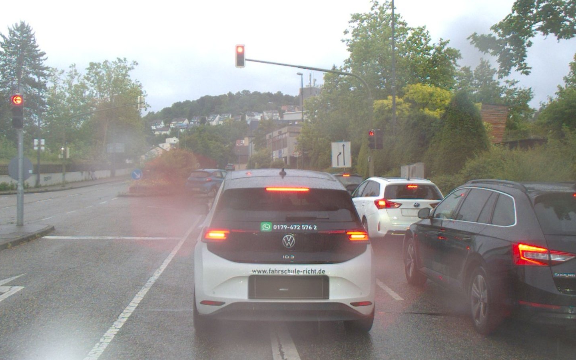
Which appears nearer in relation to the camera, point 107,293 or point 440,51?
point 107,293

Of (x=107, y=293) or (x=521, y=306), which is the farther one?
(x=107, y=293)

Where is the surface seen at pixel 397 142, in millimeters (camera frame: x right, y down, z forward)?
(5333, -1754, 31830)

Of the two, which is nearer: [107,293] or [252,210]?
[252,210]

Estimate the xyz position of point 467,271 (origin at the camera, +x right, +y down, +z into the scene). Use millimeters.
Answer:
(1908, 934, 6986)

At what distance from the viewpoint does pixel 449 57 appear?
57.5m

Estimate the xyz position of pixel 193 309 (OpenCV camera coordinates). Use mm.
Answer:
(-843, 1107, 5738)

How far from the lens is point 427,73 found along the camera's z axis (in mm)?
58390

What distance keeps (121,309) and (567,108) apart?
20877 millimetres

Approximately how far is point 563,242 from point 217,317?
119 inches

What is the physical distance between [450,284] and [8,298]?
531 cm

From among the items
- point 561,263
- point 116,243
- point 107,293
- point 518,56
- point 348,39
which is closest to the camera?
point 561,263

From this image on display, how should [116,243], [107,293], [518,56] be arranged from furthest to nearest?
[518,56] → [116,243] → [107,293]

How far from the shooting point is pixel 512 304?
5.85 m

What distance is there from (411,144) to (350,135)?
16935mm

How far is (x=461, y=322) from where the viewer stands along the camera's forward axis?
6696mm

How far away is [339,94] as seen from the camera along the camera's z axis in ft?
191

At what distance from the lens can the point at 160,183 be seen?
35.9m

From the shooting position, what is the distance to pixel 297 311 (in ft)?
18.6

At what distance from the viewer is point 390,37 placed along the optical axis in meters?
54.0

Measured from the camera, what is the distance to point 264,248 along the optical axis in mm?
5800

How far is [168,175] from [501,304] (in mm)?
32681

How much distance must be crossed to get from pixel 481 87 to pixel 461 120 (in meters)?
56.1
